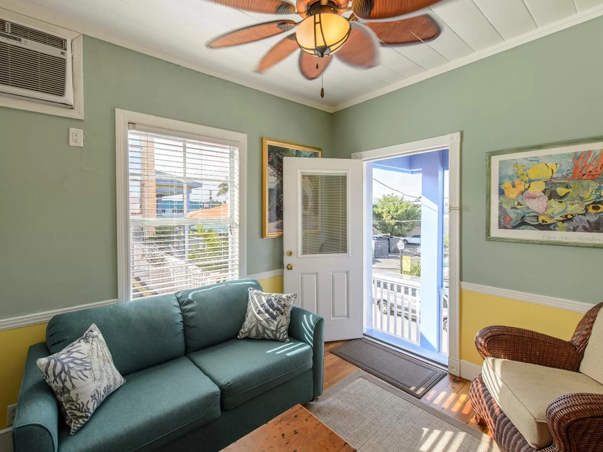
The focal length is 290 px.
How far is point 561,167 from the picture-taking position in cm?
209

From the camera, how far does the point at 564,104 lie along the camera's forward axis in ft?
6.81

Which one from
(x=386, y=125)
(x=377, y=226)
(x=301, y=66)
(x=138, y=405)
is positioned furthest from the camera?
(x=377, y=226)

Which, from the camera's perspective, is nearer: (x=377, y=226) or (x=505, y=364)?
(x=505, y=364)

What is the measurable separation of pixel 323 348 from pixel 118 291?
1605mm

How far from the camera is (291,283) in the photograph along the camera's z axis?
10.2 feet

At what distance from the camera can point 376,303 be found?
3950mm

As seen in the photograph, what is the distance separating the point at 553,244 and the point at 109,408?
2.95 m

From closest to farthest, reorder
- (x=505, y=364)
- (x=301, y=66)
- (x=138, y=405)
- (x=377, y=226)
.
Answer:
(x=138, y=405) < (x=505, y=364) < (x=301, y=66) < (x=377, y=226)

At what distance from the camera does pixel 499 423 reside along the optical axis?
1.61m

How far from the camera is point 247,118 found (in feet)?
9.37

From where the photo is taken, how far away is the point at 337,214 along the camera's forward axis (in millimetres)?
3307

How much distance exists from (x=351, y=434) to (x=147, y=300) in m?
1.66

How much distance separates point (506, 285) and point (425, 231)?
5.37ft

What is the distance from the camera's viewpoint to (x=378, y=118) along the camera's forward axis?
10.3 ft

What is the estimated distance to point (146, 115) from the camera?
7.29 feet

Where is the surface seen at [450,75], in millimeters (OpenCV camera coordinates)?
(1294, -1316, 2604)

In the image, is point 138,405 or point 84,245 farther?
point 84,245

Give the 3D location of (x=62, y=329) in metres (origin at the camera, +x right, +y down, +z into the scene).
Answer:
(-1.43, 0.62, 1.69)

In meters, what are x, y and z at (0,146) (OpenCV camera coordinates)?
(-1.81, -0.48, 1.68)

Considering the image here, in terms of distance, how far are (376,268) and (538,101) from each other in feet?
9.75

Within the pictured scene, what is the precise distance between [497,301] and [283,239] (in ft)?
6.38

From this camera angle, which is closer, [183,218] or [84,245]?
[84,245]
